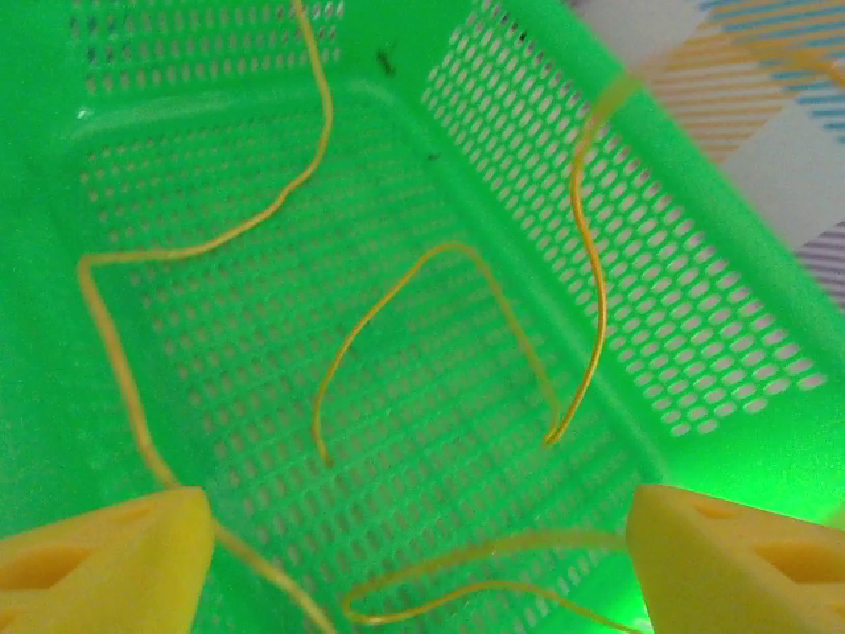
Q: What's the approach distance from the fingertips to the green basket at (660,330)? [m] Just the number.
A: 0.150
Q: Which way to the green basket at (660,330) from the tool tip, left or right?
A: right
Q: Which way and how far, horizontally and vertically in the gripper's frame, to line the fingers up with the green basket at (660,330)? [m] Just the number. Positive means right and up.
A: [0.116, -0.040]
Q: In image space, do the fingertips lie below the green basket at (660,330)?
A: yes
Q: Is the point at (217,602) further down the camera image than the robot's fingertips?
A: yes
